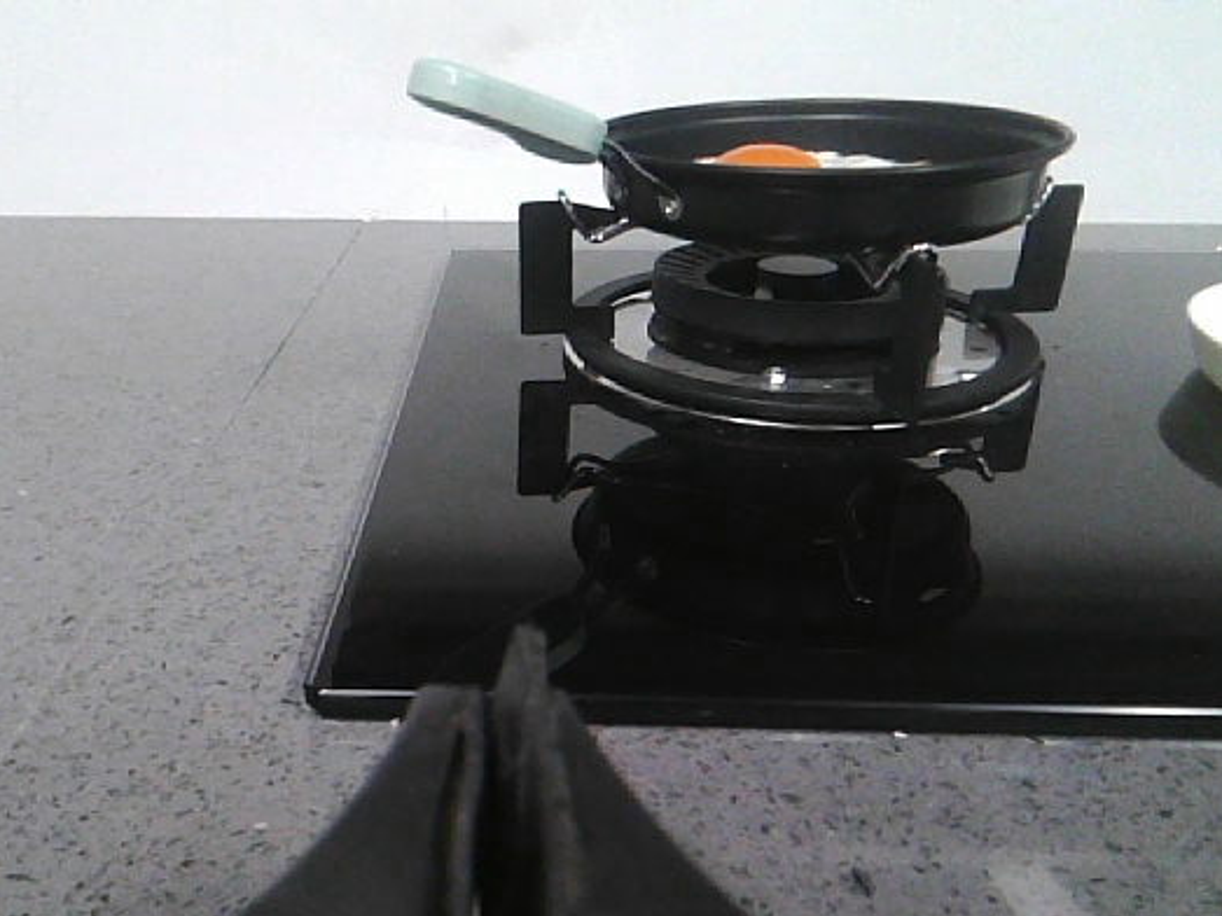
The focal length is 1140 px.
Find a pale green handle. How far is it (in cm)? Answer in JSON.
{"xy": [557, 129], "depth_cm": 34.3}
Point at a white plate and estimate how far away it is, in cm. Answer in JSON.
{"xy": [1216, 316], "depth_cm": 43.4}
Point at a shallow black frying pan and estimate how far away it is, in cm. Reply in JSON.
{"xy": [966, 181], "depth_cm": 33.9}
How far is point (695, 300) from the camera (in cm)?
41.5
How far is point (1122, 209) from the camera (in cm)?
69.5
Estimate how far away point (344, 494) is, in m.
0.350
